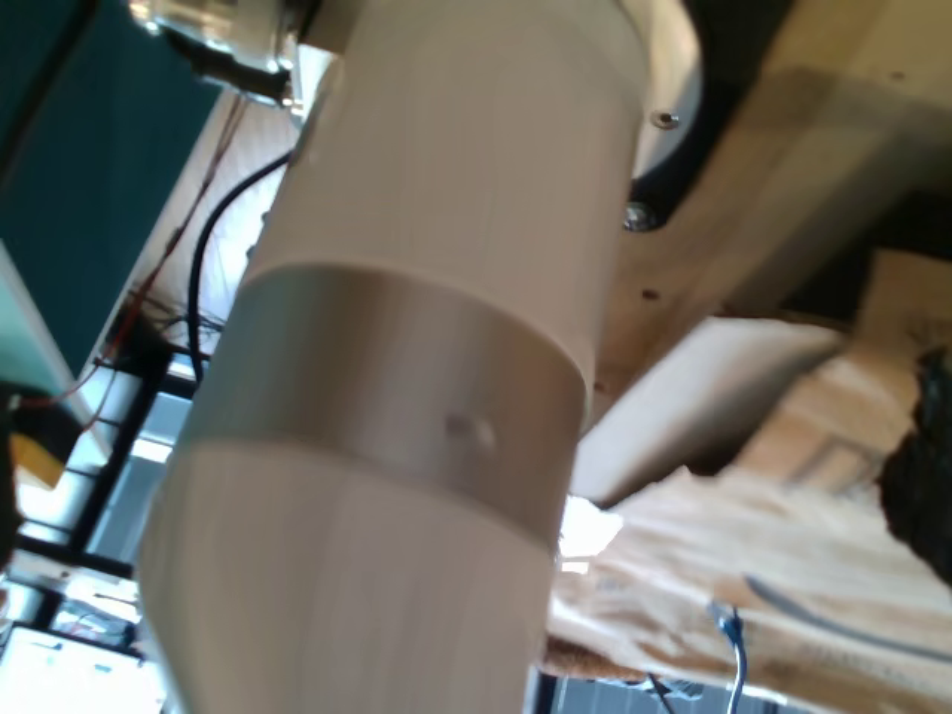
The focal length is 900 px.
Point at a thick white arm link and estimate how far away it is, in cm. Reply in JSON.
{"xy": [386, 415], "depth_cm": 17.4}
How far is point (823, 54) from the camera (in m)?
0.27
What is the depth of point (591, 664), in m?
0.74
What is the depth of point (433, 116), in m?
0.20
